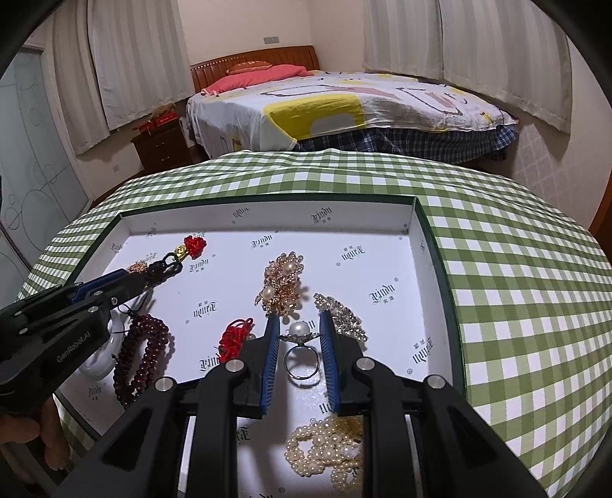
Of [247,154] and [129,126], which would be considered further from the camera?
[129,126]

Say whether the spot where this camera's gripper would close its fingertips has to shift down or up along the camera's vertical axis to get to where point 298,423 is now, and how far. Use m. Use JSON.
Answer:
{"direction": "down", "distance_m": 0.046}

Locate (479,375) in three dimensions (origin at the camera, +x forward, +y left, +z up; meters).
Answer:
(0.097, -0.110, -0.068)

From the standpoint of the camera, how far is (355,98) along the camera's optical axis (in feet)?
1.31

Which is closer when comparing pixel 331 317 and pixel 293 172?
pixel 331 317

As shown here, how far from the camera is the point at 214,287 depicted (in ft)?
0.56

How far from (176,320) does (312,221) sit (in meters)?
0.13

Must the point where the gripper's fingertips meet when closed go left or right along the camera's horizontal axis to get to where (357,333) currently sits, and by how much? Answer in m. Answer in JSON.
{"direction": "right", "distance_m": 0.032}

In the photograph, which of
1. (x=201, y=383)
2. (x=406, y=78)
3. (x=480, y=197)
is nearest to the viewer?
(x=201, y=383)

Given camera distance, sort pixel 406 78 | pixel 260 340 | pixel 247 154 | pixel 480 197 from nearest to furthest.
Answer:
pixel 260 340 → pixel 480 197 → pixel 247 154 → pixel 406 78

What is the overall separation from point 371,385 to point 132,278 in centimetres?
17.3

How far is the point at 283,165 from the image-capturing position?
335 mm

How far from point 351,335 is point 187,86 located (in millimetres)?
2415

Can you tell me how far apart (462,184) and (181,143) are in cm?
209.5

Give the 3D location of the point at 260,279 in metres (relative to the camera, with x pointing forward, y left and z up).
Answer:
(0.170, 0.028, -0.012)

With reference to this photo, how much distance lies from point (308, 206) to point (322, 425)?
155 mm

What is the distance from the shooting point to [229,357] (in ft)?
0.39

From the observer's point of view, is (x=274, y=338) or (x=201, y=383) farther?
(x=274, y=338)

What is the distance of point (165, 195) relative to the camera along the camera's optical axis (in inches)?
12.04

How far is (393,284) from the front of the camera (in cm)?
15.2

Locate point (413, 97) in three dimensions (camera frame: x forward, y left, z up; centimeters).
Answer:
(55.5, -37.7, 54.3)

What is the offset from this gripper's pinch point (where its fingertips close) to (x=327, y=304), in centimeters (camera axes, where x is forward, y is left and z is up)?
(1.1, -1.7, 1.1)

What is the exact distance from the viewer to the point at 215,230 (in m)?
0.22

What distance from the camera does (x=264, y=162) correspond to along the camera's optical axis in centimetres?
34.8

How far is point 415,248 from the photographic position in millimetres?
161

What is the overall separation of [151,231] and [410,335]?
10.96 inches

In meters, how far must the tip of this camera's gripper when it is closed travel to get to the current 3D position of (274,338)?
0.03
